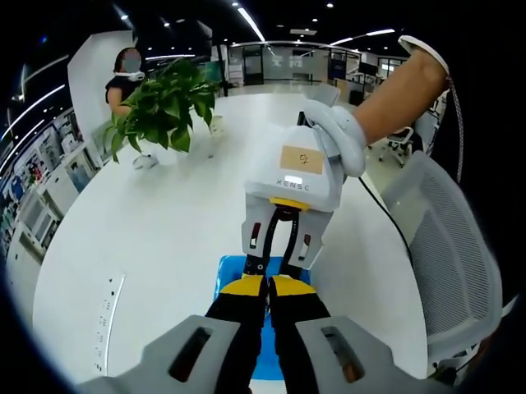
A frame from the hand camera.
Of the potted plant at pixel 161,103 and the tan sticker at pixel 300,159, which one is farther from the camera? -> the potted plant
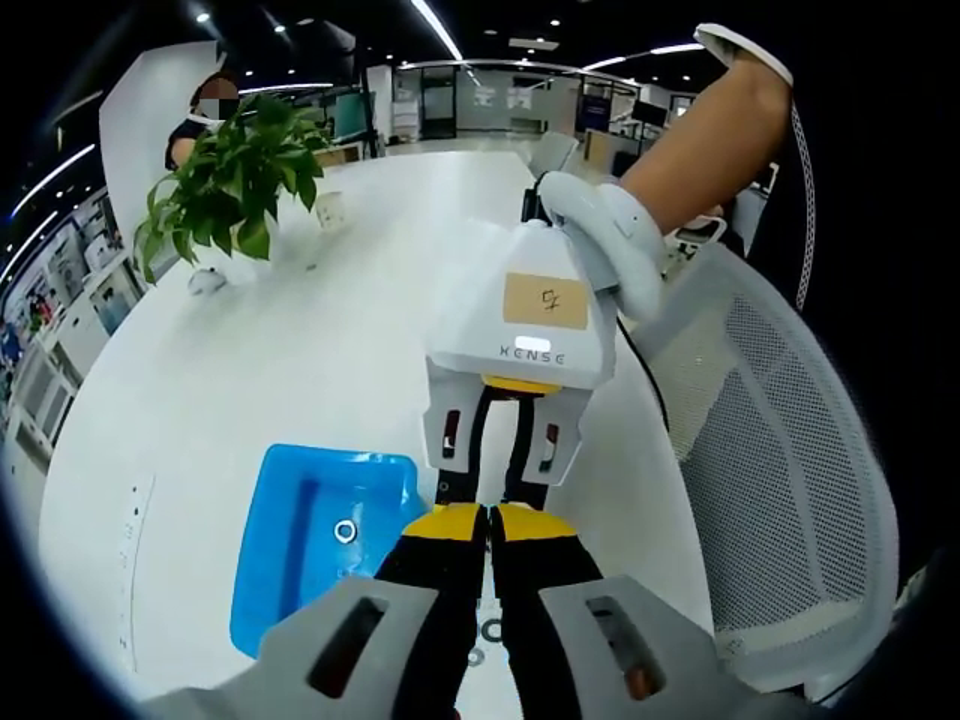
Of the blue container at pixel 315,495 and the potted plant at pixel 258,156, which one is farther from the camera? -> the potted plant
